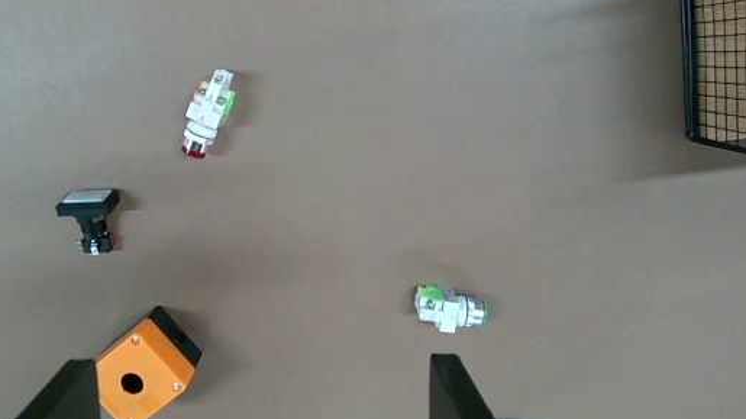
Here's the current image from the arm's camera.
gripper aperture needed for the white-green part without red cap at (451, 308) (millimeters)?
~36 millimeters
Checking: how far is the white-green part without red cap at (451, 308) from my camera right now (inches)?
~20.1 inches
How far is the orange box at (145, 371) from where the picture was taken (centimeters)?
~51.5 centimeters
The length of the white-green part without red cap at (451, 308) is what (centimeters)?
~6.9 centimeters
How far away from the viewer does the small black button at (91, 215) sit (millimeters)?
~524 millimeters
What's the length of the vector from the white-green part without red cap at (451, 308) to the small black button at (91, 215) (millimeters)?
~343 millimeters
